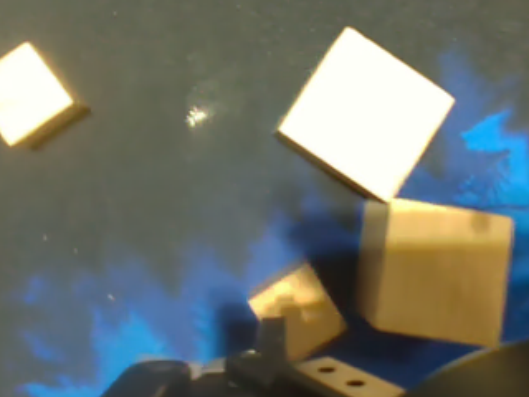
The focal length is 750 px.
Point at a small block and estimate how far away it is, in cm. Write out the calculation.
Position in the image: (316, 323)
Opposite edges: (276, 280), (318, 347)
Apparent span = √((318 - 276)² + (347 - 280)²) = 79 px
Physical span ≈ 3.2 cm
Distance from the camera = focal length · physical span / apparent span = 750 · 3.2 / 79 = 30.4 cm
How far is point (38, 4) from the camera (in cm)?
32.5
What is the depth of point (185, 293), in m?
0.328
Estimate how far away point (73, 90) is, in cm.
32.6
